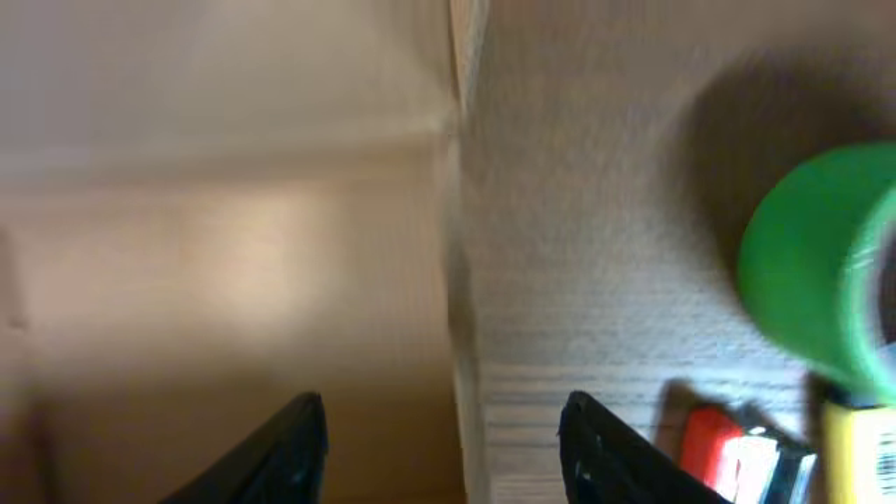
To point right at the tape roll, I need to shift 0.114 m to the right and 0.005 m up.
Projected onto the approach axis, the distance from the fingertips to the tape roll comes to 0.051 m.
